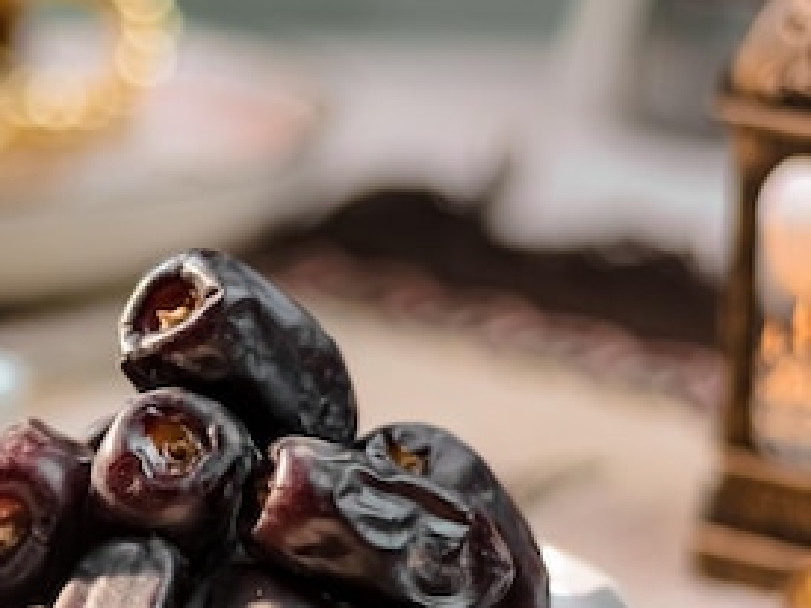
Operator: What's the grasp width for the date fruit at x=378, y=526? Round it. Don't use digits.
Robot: Two centimetres.
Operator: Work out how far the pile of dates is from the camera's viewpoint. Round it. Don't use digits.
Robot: Seventy centimetres.
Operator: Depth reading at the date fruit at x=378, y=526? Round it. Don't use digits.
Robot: Seventy centimetres.
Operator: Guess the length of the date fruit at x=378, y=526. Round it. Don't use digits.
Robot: Four centimetres.
